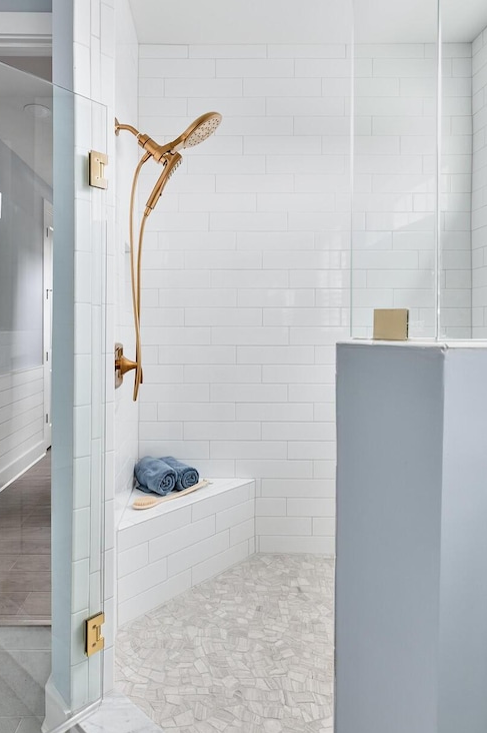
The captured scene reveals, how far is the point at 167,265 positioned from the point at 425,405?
2.09 metres

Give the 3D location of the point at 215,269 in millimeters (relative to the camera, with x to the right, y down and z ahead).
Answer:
(-140, -479, 2723)

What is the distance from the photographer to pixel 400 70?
904 millimetres

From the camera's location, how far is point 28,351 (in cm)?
137

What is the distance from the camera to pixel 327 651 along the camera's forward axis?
188 cm

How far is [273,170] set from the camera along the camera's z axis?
2.70 meters

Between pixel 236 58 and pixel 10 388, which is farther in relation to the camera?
pixel 236 58

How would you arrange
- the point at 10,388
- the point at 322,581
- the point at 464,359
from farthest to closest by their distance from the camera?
the point at 322,581
the point at 10,388
the point at 464,359

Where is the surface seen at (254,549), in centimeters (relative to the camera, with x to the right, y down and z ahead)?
(5, 89, 278)

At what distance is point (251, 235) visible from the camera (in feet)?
8.92

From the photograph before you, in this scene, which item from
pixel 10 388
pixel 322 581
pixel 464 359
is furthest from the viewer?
pixel 322 581

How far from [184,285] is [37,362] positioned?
4.57 ft

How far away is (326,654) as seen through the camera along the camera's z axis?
6.09 feet

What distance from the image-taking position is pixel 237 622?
2058 millimetres

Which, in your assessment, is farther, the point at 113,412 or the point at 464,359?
the point at 113,412

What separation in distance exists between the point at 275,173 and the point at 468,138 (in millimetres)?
1943

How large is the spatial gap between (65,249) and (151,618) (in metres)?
1.42

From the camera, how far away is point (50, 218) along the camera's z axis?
138 cm

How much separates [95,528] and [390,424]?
0.97 metres

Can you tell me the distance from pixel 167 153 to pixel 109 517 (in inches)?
51.9

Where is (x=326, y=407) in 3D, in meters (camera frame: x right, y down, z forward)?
(0.41, 0.20, 2.79)

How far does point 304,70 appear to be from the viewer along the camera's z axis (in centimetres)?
267

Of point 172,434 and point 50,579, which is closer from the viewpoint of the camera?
point 50,579
